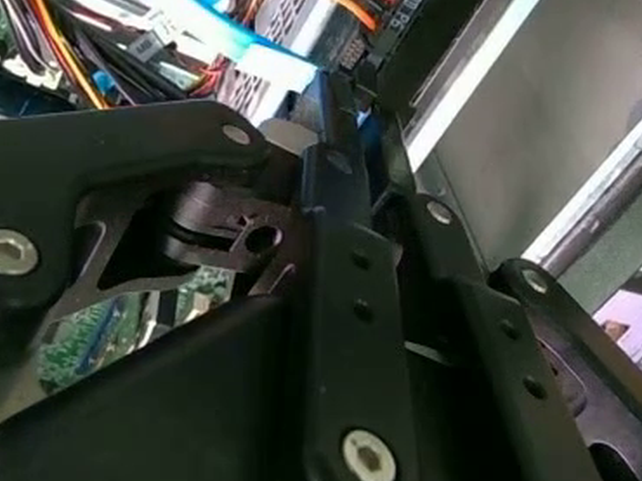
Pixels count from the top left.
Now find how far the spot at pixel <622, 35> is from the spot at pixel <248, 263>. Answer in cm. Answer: I'd say 14.9 centimeters.
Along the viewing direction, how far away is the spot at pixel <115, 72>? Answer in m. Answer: Depth: 0.242 meters.
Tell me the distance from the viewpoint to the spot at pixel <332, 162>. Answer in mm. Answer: Looks like 121 millimeters.
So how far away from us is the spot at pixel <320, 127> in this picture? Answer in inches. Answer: About 5.2 inches.
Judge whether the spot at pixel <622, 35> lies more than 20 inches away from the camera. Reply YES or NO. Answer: NO.
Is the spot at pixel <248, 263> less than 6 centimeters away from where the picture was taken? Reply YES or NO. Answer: NO.
